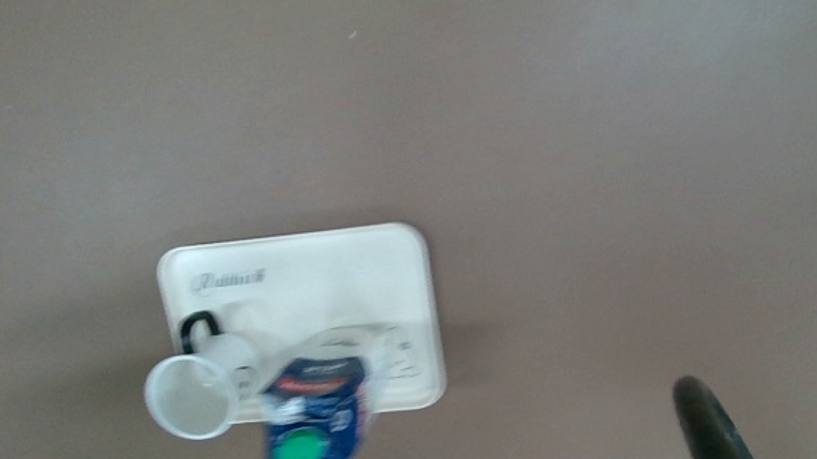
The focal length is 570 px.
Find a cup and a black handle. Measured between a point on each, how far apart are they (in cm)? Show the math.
Cup: pixel (197, 387), depth: about 65.0 cm
Black handle: pixel (197, 317), depth: about 64.1 cm
Offset in the image plane: about 8.2 cm
Depth offset = 65.0 - 64.1 = 0.9 cm
Straight-line distance = sqrt(offset in the image plane^2 + depth offset^2) = sqrt(8.2^2 + 0.9^2) = 8.2 cm
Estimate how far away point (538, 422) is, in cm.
67.7
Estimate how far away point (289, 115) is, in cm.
60.5
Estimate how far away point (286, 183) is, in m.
0.62
